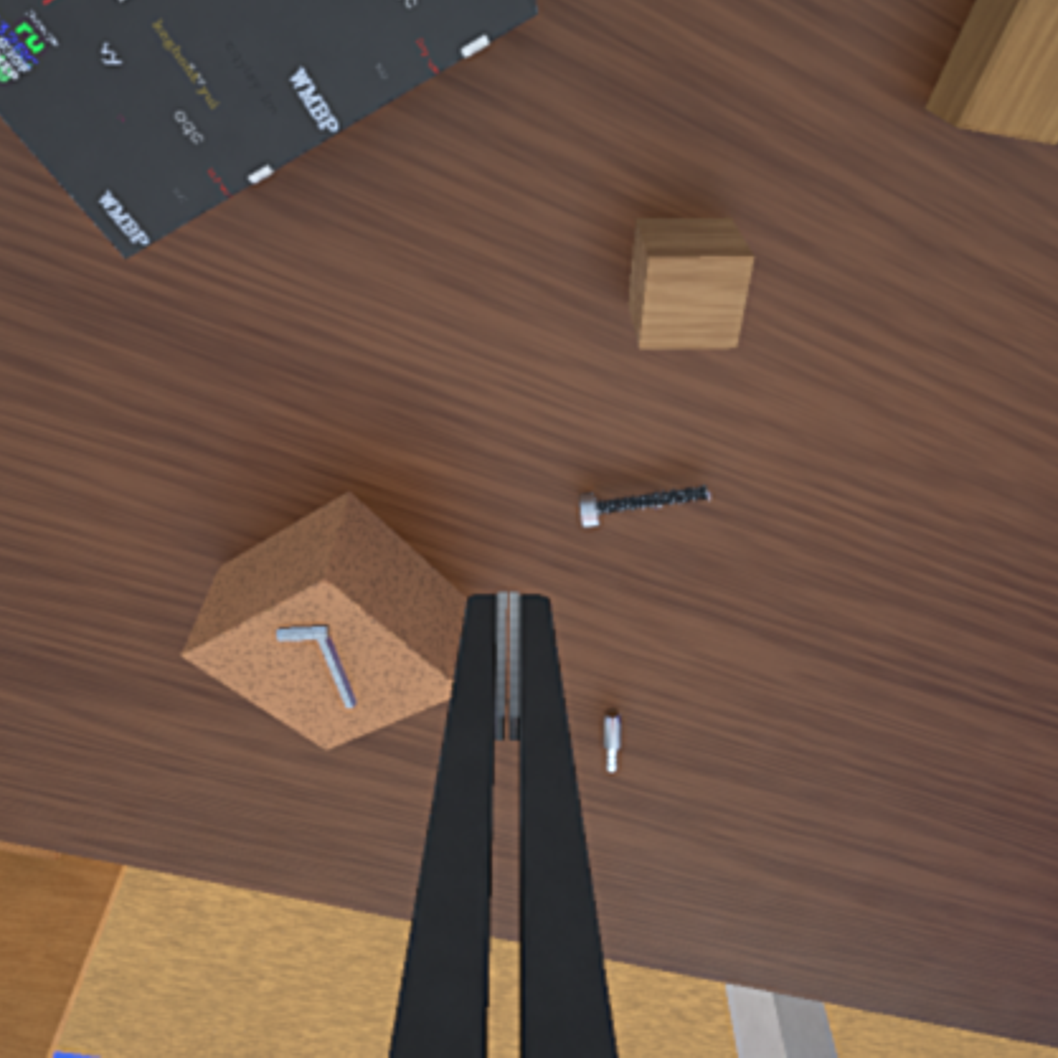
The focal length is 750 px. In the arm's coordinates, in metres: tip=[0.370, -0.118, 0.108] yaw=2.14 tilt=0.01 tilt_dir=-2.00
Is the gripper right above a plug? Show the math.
Plug: at (612, 737)
Where the gripper would land: (514, 279)
Error right in the image ≈ 0.062 m
Error up in the image ≈ -0.285 m
Image right, in the arm's axes = (cos(yaw), sin(yaw)) = (cos(2.14), sin(2.14)) = (-0.539, 0.842)
Image up, in the arm's axes = (-sin(yaw), cos(yaw)) = (-0.842, -0.539)
Move = error right × image right + error up × image up = 0.062 × (-0.539, 0.842) + (-0.285) × (-0.842, -0.539) = (0.207, 0.206) m
Goal = tip + move = (0.370, -0.118) + (0.207, 0.206) = (0.577, 0.088) m
Length of the move = √(0.207² + 0.206²) = 0.292 m
Lined up (within 0.02 m)? 0.292 ≥ 0.02, so no
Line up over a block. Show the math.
Block: at (1049, 16)
Where the gripper would land: (514, 279)
Error right in the image ≈ 0.143 m
Error up in the image ≈ 0.090 m
Image right, in the arm's axes = (cos(yaw), sin(yaw)) = (cos(2.14), sin(2.14)) = (-0.539, 0.842)
Image up, in the arm's axes = (-sin(yaw), cos(yaw)) = (-0.842, -0.539)
Move = error right × image right + error up × image up = 0.143 × (-0.539, 0.842) + 0.090 × (-0.842, -0.539) = (-0.153, 0.072) m
Goal = tip + move = (0.370, -0.118) + (-0.153, 0.072) = (0.217, -0.046) m
Length of the move = √((-0.153)² + 0.072²) = 0.169 m
Lined up before moving (within 0.02 m)? 0.169 ≥ 0.02, so no
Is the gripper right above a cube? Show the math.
Cube: at (688, 282)
Where the gripper would land: (514, 279)
Error right in the image ≈ 0.056 m
Error up in the image ≈ 0.015 m
Image right, in the arm's axes = (cos(yaw), sin(yaw)) = (cos(2.14), sin(2.14)) = (-0.539, 0.842)
Image up, in the arm's axes = (-sin(yaw), cos(yaw)) = (-0.842, -0.539)
Move = error right × image right + error up × image up = 0.056 × (-0.539, 0.842) + 0.015 × (-0.842, -0.539) = (-0.043, 0.039) m
Goal = tip + move = (0.370, -0.118) + (-0.043, 0.039) = (0.327, -0.079) m
Length of the move = √((-0.043)² + 0.039²) = 0.058 m
Lined up (within 0.02 m)? 0.058 ≥ 0.02, so no
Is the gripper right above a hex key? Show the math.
Hex key: at (328, 653)
Where the gripper would land: (514, 279)
Error right in the image ≈ -0.078 m
Error up in the image ≈ -0.146 m
Image right, in the arm's axes = (cos(yaw), sin(yaw)) = (cos(2.14), sin(2.14)) = (-0.539, 0.842)
Image up, in the arm's axes = (-sin(yaw), cos(yaw)) = (-0.842, -0.539)
Move = error right × image right + error up × image up = -0.078 × (-0.539, 0.842) + (-0.146) × (-0.842, -0.539) = (0.165, 0.013) m
Goal = tip + move = (0.370, -0.118) + (0.165, 0.013) = (0.535, -0.105) m
Length of the move = √(0.165² + 0.013²) = 0.166 m
Lined up (within 0.02 m)? 0.166 ≥ 0.02, so no
